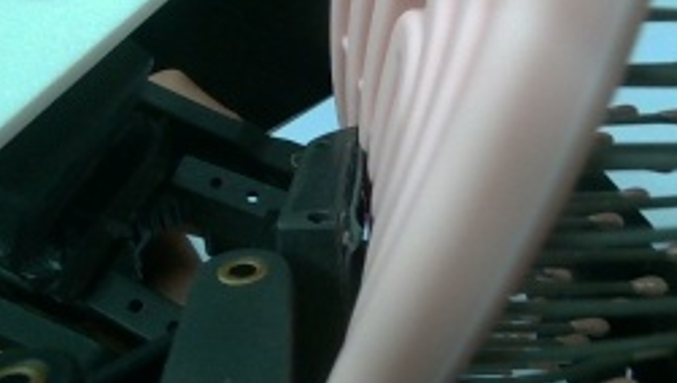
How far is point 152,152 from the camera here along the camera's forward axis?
15.4 centimetres

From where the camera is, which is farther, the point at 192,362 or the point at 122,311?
the point at 122,311

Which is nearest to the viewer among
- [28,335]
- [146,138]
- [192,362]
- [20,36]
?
[192,362]

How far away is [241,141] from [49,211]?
4.9cm

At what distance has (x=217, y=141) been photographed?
16.1 centimetres

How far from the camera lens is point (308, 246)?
0.256 feet

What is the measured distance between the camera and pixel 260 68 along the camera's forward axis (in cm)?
106.8

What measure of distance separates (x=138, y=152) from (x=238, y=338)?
0.102 meters

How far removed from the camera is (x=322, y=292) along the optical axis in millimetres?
77

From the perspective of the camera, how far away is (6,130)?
3.75 inches

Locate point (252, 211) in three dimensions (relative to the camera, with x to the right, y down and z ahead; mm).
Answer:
(-22, 5, 153)

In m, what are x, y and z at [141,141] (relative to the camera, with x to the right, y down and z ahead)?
(-0.050, -0.013, 0.154)

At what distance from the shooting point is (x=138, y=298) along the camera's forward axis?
13.9 cm

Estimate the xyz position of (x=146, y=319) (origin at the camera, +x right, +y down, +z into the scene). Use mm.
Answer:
(-42, 28, 136)

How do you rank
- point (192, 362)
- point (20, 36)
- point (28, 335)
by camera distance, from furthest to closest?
point (28, 335) → point (20, 36) → point (192, 362)

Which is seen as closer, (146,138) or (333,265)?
(333,265)

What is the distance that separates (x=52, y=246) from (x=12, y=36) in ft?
0.179

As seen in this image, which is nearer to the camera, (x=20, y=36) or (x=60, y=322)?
(x=20, y=36)

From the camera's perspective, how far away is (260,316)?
0.065m

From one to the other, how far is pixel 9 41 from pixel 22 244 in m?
0.050

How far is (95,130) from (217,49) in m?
0.930

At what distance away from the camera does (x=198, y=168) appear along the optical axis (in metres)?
0.156
